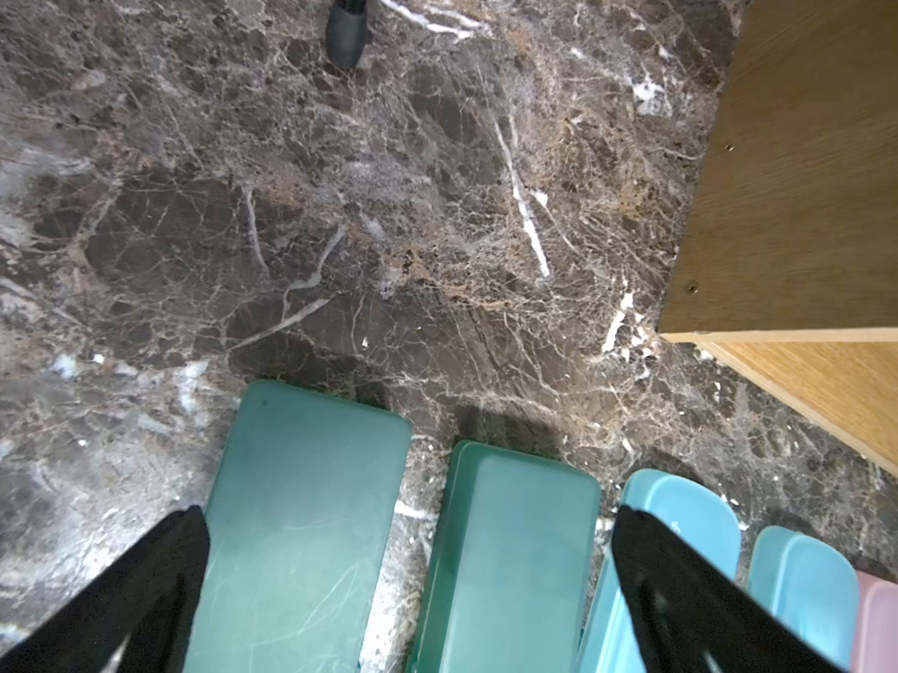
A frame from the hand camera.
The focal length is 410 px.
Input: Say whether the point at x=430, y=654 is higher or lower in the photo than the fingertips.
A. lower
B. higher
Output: A
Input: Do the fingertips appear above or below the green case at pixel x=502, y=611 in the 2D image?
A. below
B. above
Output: B
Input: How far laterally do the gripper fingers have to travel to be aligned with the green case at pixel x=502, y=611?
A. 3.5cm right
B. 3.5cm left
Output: A
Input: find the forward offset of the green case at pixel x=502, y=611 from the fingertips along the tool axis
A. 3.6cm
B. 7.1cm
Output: A
